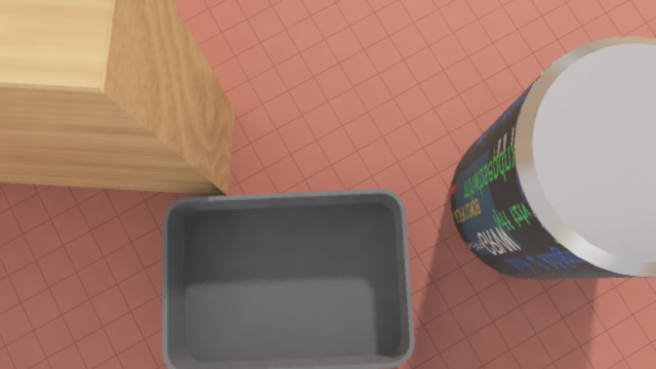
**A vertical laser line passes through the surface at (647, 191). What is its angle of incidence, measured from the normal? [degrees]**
0 degrees.

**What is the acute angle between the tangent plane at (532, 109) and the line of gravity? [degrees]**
46 degrees.

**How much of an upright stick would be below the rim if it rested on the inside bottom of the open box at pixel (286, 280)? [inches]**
1.2 inches.

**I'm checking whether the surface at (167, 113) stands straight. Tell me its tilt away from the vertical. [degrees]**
0 degrees.

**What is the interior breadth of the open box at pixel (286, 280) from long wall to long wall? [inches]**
2.7 inches.

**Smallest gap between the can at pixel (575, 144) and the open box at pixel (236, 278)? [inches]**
1.0 inches.

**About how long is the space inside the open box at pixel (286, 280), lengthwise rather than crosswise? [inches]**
3.9 inches.

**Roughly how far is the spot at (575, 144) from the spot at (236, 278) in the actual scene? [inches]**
6.4 inches.

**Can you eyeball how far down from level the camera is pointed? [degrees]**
80 degrees.

